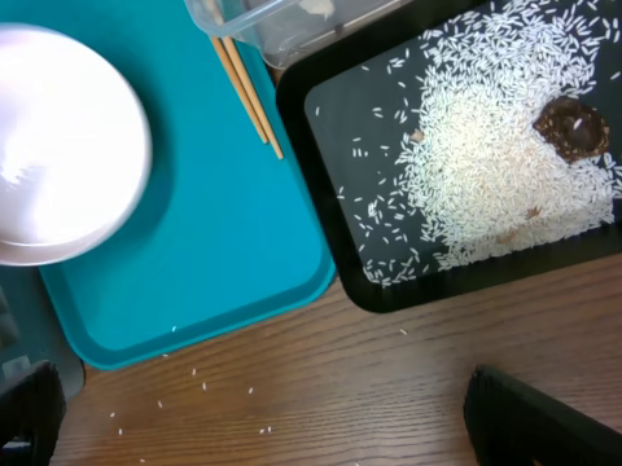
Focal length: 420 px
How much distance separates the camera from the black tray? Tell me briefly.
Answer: Around 327 millimetres.
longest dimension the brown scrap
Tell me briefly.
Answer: Approximately 44 millimetres.
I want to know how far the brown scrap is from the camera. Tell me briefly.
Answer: Roughly 255 millimetres from the viewpoint.
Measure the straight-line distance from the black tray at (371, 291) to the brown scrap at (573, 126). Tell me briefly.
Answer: I get 170 millimetres.
